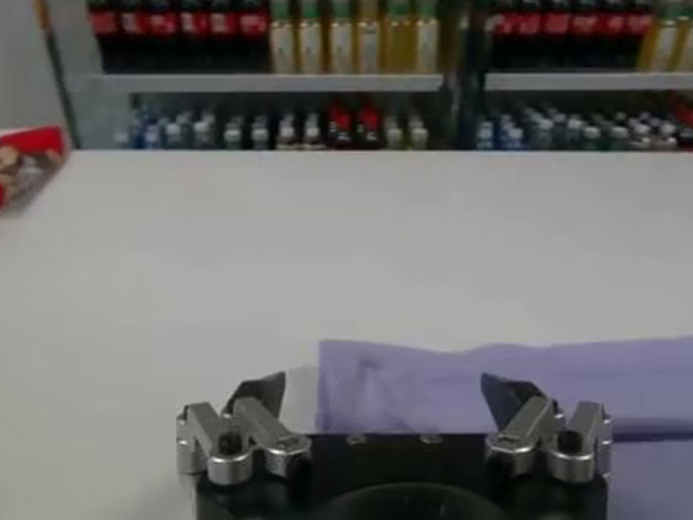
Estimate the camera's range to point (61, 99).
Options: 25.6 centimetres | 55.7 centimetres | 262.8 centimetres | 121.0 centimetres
121.0 centimetres
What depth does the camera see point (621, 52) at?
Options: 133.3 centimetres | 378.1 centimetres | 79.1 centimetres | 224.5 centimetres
133.3 centimetres
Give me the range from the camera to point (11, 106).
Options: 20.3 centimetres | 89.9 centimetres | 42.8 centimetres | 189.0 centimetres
189.0 centimetres
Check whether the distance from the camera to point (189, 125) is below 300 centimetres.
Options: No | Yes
Yes
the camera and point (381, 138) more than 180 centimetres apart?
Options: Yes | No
No
